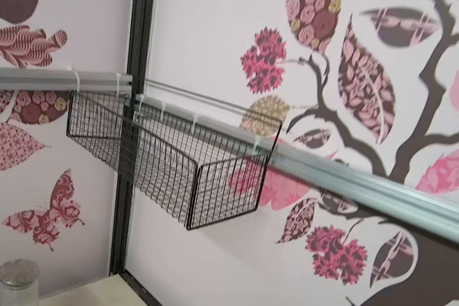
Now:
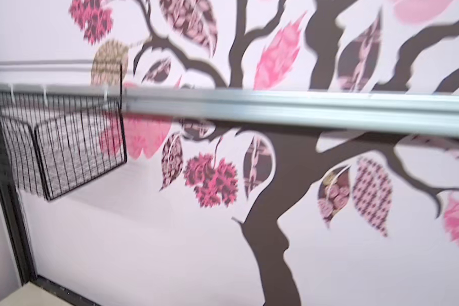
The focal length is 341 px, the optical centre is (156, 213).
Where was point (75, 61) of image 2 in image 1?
[231, 102]
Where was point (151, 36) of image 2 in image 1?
[318, 105]
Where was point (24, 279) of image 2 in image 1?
[113, 270]
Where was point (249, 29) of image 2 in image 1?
[430, 132]
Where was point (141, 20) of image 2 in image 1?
[313, 88]
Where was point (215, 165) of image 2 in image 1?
[345, 243]
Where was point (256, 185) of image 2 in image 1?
[385, 277]
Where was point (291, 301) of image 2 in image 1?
out of view
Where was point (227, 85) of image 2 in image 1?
[386, 175]
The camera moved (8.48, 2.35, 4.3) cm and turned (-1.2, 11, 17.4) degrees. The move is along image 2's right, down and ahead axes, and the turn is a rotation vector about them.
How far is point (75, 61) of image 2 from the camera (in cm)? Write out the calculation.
In image 1: (231, 102)
Lens distortion: small, but non-square pixels can throw off triangulation
Depth: about 53.3 cm
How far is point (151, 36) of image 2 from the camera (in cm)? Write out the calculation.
In image 1: (318, 105)
Lens distortion: small, but non-square pixels can throw off triangulation
Depth: about 44.6 cm
